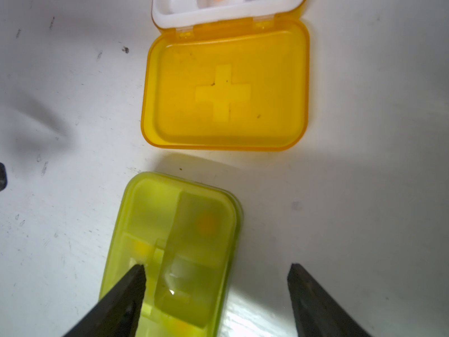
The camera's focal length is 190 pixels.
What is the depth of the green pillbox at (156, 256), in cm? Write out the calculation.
Real span ≈ 7.1 cm
Opposite edges: (110, 246), (229, 272)
Apparent span = √((229 - 110)² + (272 - 246)²) = 122 px
Distance from the camera = focal length · real span / apparent span = 190 · 7.1 / 122 = 11.1 cm
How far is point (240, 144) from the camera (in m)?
0.112
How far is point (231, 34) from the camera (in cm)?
11.8
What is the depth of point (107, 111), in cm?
13.9
